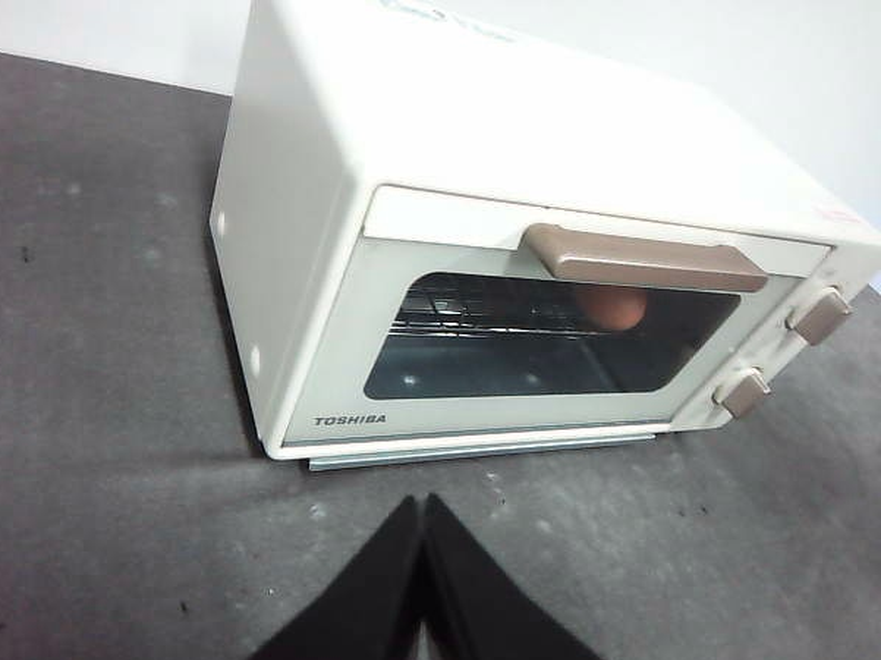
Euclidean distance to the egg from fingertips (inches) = 12.5
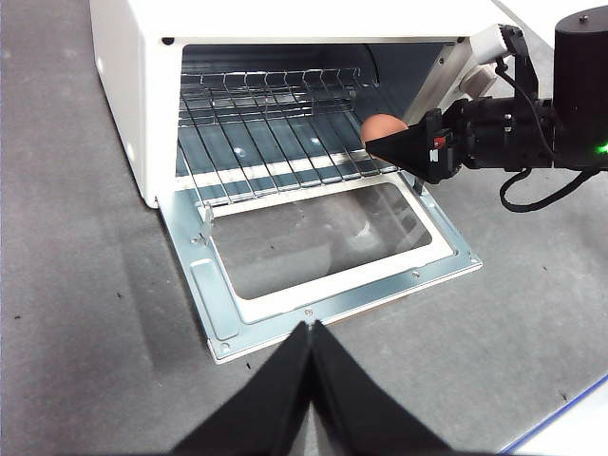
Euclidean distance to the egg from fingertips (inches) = 13.7
